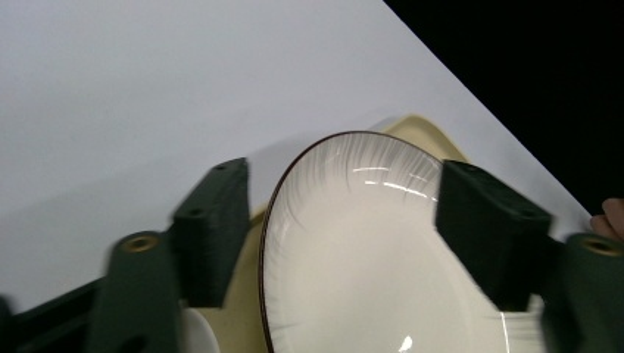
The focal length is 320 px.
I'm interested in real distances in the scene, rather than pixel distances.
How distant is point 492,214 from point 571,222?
366 millimetres

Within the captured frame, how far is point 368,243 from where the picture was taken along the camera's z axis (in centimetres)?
19.0

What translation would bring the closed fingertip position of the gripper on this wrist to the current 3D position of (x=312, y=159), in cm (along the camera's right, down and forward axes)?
(-1.0, -1.1, 5.0)

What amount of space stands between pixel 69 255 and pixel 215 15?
0.635 ft

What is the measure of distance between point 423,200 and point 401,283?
58mm

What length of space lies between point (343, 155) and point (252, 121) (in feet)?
0.207

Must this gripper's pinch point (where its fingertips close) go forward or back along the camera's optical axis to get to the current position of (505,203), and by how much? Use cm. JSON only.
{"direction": "back", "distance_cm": 3.4}

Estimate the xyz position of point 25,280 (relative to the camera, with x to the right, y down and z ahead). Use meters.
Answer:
(-0.098, 0.035, 0.108)

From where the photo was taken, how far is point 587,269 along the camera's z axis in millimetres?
61

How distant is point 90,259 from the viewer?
121 mm

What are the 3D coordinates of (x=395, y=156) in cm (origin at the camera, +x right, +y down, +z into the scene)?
(5.2, -1.3, 20.2)

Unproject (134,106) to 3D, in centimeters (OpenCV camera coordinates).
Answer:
(-9.2, -3.6, 16.4)

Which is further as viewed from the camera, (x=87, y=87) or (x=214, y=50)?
(x=214, y=50)

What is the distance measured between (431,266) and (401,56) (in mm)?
259

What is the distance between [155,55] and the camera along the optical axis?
18.9cm

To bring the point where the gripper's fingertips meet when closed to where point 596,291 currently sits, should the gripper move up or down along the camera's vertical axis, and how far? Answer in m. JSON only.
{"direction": "down", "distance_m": 0.018}

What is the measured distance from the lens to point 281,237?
0.156m

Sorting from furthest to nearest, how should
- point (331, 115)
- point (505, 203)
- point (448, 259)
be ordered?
1. point (331, 115)
2. point (448, 259)
3. point (505, 203)

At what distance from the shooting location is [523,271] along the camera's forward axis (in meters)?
0.073

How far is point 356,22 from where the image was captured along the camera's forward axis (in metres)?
0.360

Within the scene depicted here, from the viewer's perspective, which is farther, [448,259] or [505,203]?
[448,259]

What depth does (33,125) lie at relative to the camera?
13.5 centimetres

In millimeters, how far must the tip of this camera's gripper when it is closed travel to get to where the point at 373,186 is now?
93

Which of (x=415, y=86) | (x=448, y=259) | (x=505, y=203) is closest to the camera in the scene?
(x=505, y=203)

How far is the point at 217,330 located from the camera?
0.412 ft

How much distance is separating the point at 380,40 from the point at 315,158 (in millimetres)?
264
